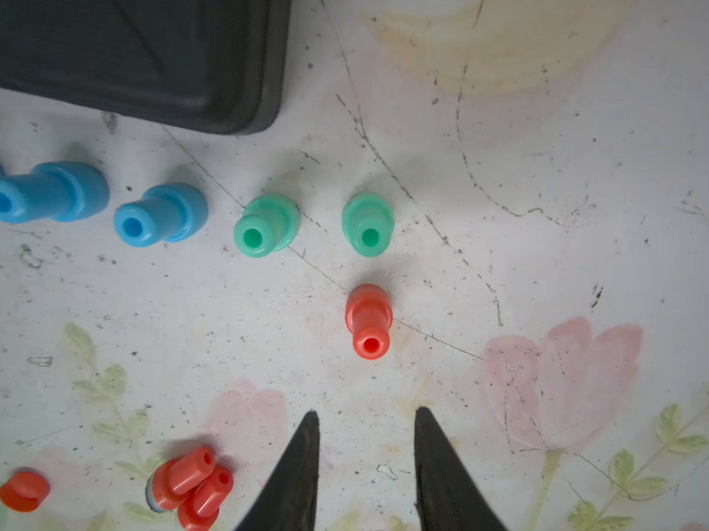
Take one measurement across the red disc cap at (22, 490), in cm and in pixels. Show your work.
Actual span ≈ 2.6 cm
Edges: (10, 478), (39, 506)
Span in the image = √((39 − 10)² + (506 − 478)²) = 40 px
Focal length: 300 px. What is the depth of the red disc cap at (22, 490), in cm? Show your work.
Depth = focal length × actual span ÷ span in the image = 300 × 2.6 ÷ 40 = 19.5 cm
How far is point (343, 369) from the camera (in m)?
0.191
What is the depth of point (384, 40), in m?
0.139
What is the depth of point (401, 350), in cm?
18.8
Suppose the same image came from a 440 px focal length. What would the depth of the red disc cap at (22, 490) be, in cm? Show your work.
Depth = focal length × actual span ÷ span in the image = 440 × 2.6 ÷ 40 = 28.6 cm
